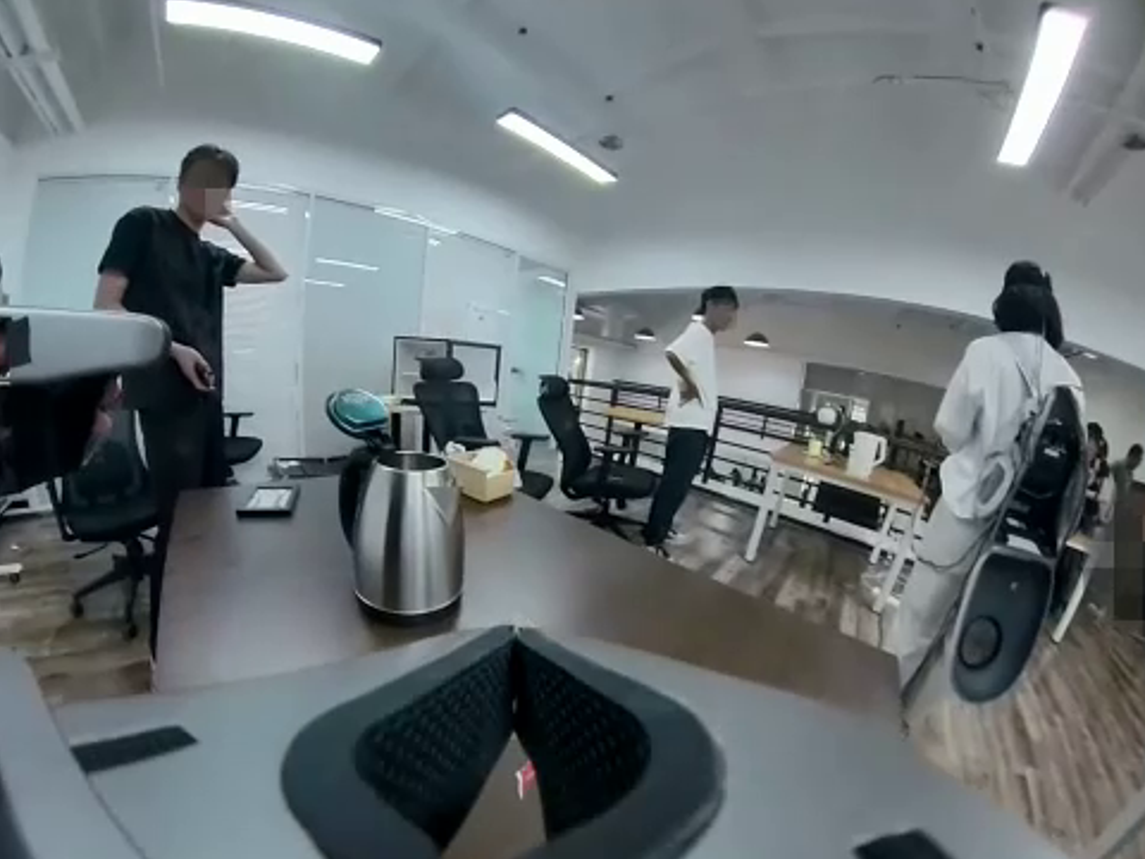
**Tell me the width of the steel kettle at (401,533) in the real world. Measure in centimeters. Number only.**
14.2

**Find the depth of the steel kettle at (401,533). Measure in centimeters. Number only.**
42.0

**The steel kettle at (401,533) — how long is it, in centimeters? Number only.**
22.2

